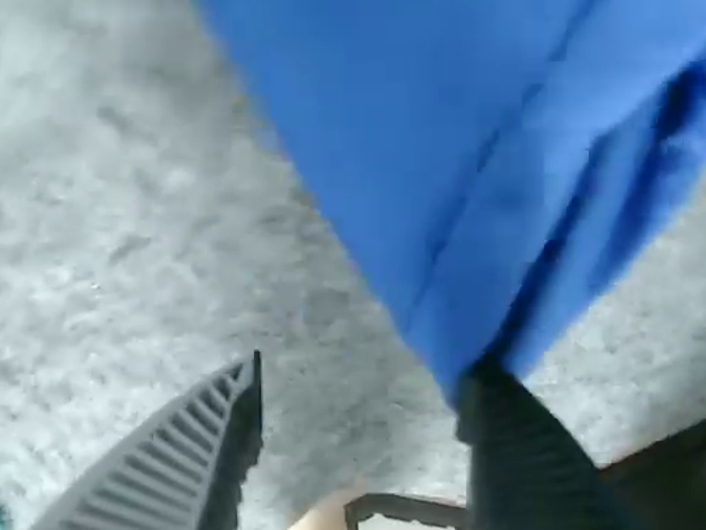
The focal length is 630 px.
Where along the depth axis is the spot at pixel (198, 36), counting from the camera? Estimated at 14.0 cm.
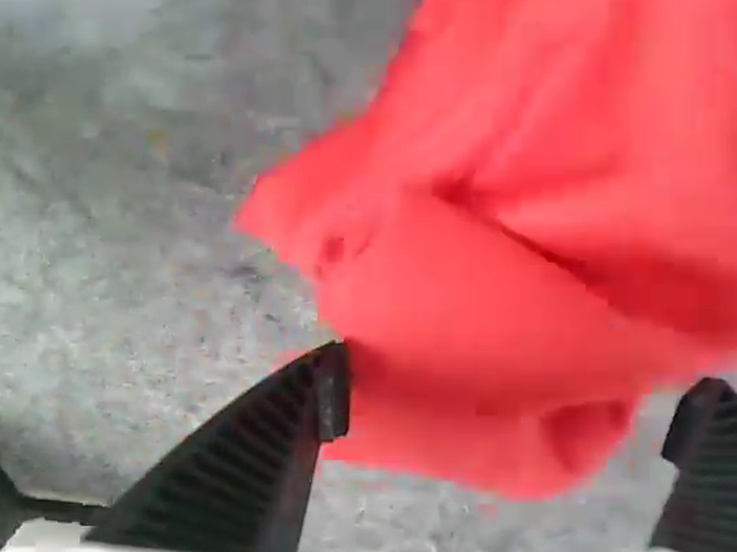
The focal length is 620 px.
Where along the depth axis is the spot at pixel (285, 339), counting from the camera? Estimated at 22.5 cm.
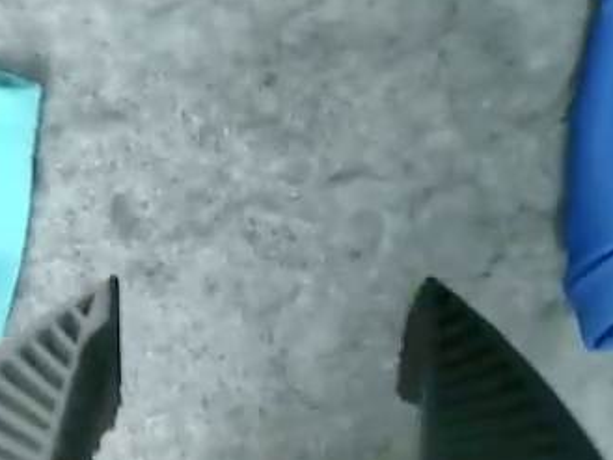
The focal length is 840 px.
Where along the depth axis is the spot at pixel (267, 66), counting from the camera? Estimated at 20.9 cm.
